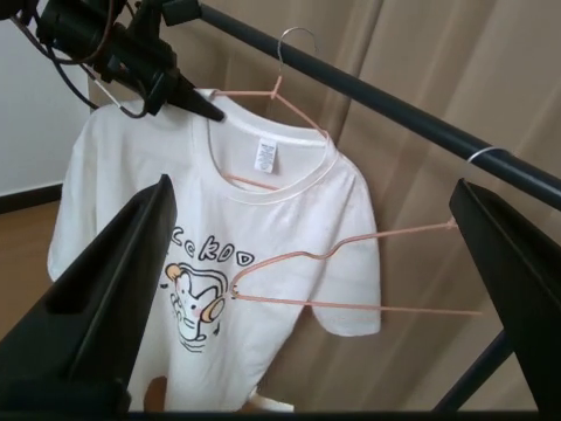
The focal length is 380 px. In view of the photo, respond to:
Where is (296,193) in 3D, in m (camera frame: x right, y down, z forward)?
(0.025, -0.026, 0.584)

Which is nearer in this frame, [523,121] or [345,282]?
[523,121]

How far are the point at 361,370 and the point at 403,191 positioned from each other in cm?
49.4

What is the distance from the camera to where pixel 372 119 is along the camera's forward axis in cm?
69.2

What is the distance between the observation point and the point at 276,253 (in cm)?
64.1

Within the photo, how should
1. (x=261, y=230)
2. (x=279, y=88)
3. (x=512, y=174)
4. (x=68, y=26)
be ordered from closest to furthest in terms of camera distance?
1. (x=512, y=174)
2. (x=68, y=26)
3. (x=261, y=230)
4. (x=279, y=88)

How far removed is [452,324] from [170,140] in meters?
0.588

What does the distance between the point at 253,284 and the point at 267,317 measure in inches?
3.58

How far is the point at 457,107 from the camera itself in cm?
57.4

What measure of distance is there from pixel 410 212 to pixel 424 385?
1.259ft

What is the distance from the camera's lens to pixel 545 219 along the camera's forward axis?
0.515 meters

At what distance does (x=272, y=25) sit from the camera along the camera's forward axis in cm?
80.2

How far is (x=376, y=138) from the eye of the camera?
697 millimetres

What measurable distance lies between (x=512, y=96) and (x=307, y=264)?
400 mm

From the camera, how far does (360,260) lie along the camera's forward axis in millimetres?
661

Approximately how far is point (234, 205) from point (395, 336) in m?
0.494

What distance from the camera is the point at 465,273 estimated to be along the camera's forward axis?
64.3 cm

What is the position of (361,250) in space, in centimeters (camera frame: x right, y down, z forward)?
(14.2, 7.0, 65.3)

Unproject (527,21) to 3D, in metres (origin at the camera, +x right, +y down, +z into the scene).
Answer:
(0.322, -0.246, 0.480)

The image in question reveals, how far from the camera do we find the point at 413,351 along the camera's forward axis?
2.583ft

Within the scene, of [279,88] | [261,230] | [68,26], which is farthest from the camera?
[279,88]

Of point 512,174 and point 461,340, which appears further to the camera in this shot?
point 461,340

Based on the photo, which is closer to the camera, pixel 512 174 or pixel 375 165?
pixel 512 174
